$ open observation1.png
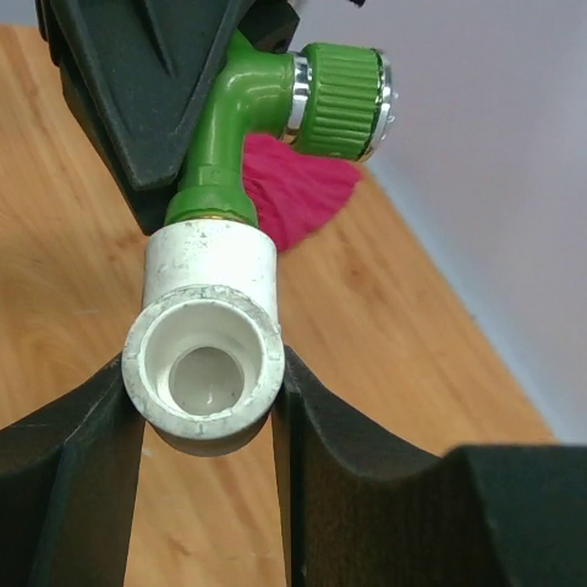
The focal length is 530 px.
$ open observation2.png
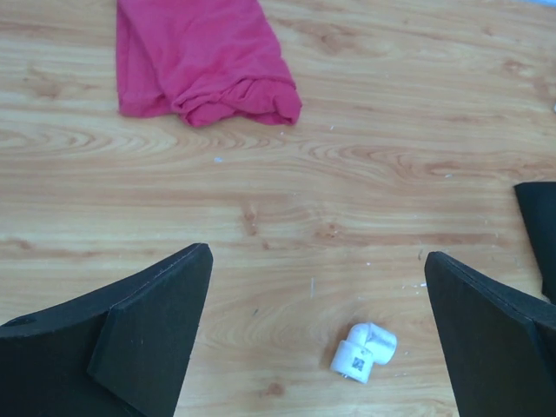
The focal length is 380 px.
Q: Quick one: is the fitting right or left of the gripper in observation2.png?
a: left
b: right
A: b: right
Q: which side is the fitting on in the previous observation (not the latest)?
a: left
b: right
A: a: left
